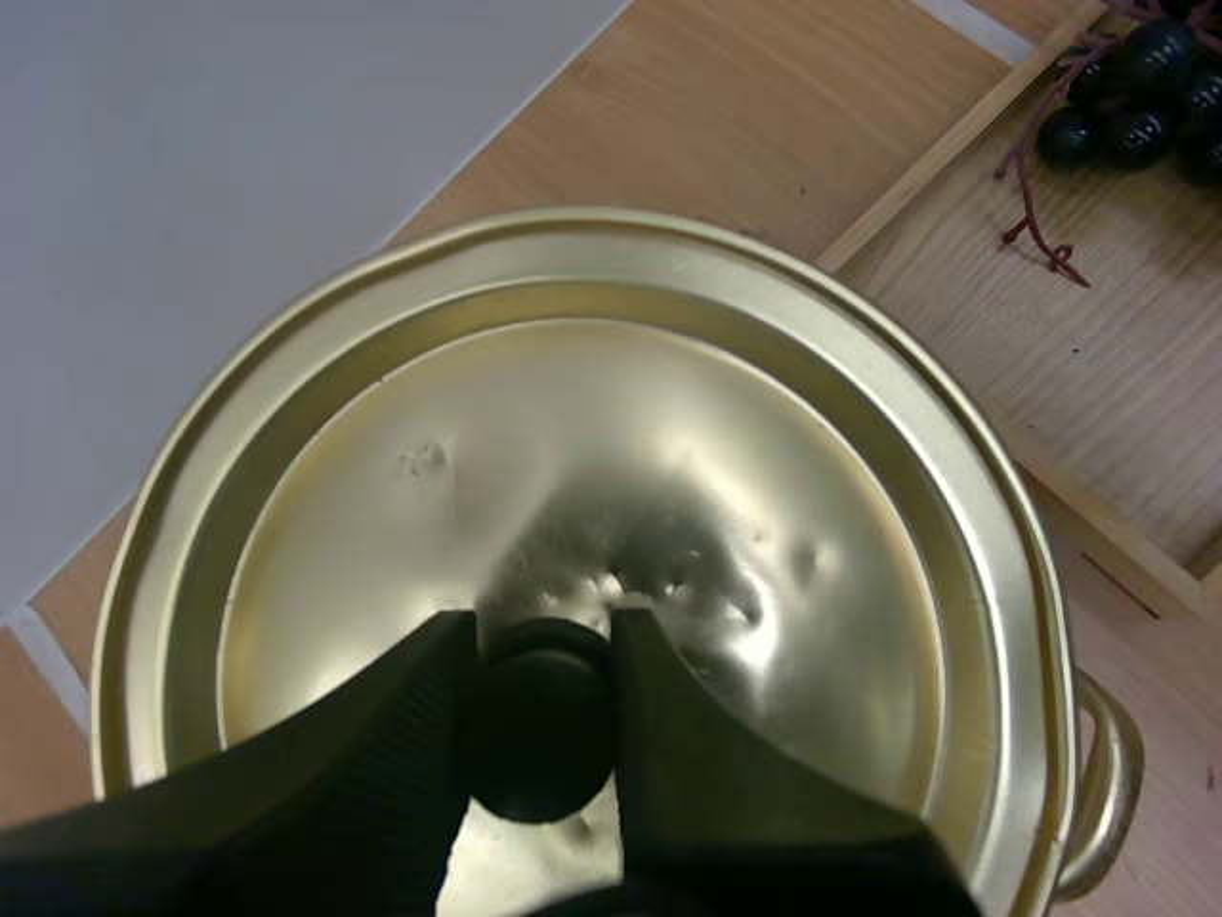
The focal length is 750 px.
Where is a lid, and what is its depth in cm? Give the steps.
Location: (548, 411)
Edge pixels: (151, 473), (1057, 595)
Span in the image = sqrt((1057 - 151)**2 + (595 - 473)**2) = 914 px
True span ~ 16.1 cm
Depth = focal length * true span / span in the image = 750 * 16.1 / 914 = 13.2 cm
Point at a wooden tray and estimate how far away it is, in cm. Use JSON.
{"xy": [1096, 381], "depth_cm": 24.6}
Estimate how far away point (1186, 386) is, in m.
0.240
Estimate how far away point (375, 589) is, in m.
0.139
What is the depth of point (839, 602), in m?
0.133
